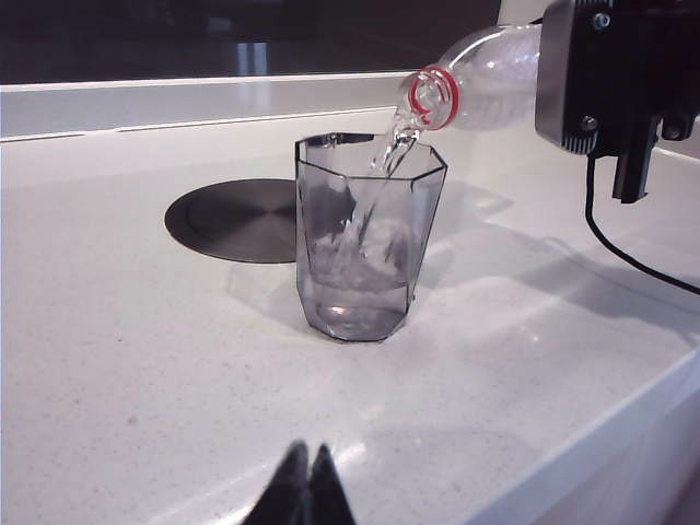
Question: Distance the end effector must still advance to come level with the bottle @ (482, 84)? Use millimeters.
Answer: approximately 215 millimeters

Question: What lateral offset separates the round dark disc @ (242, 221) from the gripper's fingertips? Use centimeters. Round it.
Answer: left 9 centimeters

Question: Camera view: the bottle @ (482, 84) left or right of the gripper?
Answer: right

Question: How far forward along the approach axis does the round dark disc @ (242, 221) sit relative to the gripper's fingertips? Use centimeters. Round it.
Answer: approximately 31 centimeters

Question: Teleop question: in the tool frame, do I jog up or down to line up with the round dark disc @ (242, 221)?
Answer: down

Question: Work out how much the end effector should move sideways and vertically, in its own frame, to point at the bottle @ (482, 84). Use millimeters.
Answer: right 73 millimeters, then up 34 millimeters

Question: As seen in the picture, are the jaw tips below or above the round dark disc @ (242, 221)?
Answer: below

